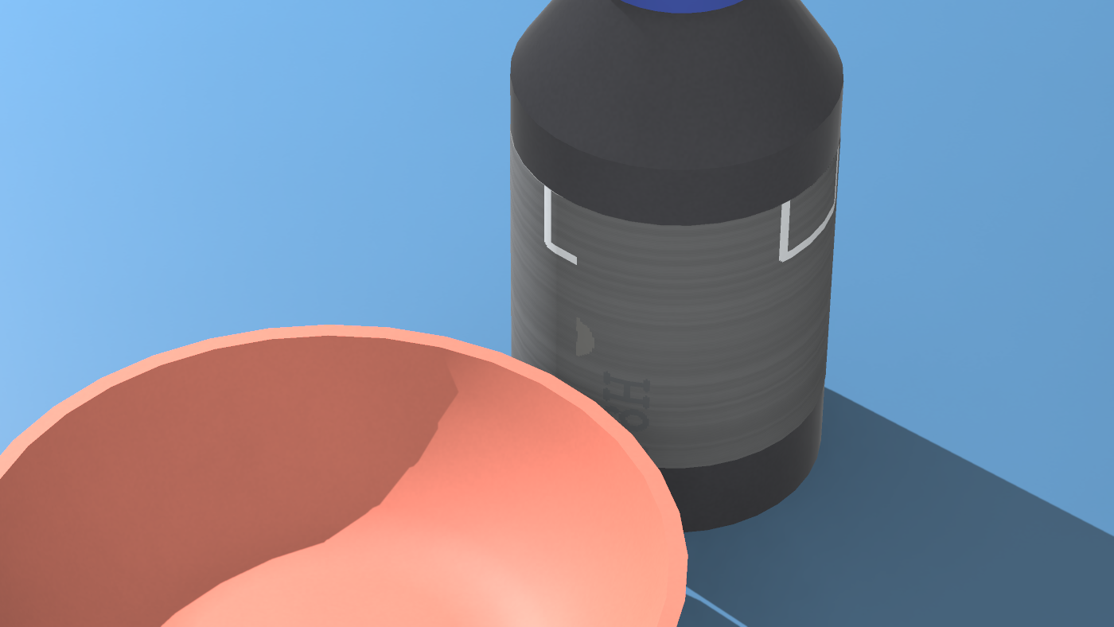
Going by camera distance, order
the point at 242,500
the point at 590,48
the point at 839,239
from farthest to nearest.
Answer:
the point at 839,239
the point at 242,500
the point at 590,48

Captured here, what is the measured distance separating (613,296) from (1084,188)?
144mm

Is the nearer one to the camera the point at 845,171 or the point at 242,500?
the point at 242,500

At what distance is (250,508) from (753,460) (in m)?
0.087

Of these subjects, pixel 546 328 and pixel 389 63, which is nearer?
pixel 546 328

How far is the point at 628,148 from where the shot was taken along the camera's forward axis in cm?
59.5

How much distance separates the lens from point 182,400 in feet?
2.086

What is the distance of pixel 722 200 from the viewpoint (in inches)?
23.60

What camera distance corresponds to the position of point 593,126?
597mm

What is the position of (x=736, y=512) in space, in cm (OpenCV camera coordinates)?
(3.1, 3.5, 64.4)

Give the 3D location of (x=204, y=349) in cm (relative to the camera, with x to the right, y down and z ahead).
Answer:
(-6.0, 0.6, 63.7)

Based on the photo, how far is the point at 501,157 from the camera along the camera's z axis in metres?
0.729

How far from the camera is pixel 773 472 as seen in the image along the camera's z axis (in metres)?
0.644

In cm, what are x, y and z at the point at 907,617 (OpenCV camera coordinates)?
(5.9, 5.1, 62.8)

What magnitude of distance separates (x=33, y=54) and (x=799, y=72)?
0.212 metres

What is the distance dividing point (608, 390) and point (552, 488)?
0.063 ft

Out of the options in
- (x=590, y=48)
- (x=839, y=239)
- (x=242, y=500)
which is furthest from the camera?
(x=839, y=239)

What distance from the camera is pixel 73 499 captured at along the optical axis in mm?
623

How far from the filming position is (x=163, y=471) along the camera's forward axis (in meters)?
0.634

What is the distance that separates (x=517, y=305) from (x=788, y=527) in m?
0.061

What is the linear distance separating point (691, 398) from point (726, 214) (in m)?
0.038

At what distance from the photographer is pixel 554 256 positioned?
61.7cm
